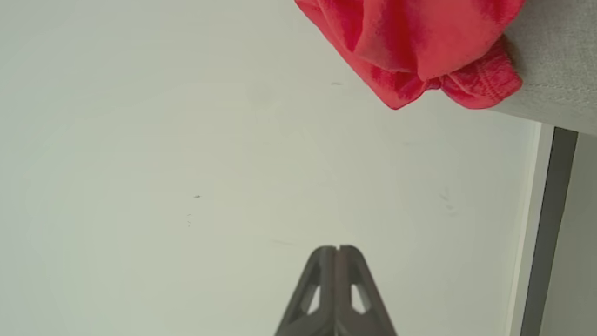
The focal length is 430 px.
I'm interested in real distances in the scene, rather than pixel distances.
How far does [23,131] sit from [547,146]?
0.75m

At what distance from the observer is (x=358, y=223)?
66.5 cm

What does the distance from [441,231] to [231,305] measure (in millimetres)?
374

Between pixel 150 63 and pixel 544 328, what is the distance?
0.78 meters

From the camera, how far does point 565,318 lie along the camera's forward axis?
2.126 feet

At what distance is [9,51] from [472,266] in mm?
734

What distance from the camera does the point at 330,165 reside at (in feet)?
2.11

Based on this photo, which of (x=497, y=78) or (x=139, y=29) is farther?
(x=139, y=29)

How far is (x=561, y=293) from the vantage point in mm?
660

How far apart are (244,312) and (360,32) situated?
57.6 cm

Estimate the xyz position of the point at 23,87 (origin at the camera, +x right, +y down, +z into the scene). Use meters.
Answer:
(-0.356, -0.101, 0.613)

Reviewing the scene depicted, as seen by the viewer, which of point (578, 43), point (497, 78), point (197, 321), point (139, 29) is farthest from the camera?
point (197, 321)

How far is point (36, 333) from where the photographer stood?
710mm

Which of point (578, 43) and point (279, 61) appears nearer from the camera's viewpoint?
point (578, 43)

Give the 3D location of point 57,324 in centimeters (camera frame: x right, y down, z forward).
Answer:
(-39.8, 25.7, 70.6)

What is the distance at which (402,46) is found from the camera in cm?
24.5

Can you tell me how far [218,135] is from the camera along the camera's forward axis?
0.63 metres

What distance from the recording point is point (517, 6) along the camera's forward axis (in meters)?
0.18

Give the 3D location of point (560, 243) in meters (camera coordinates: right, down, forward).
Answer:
(0.449, 0.123, 0.666)

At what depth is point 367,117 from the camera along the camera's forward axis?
624mm

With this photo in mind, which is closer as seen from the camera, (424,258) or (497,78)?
(497,78)

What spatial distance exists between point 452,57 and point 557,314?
2.168 ft

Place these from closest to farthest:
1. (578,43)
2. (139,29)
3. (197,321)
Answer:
(578,43), (139,29), (197,321)
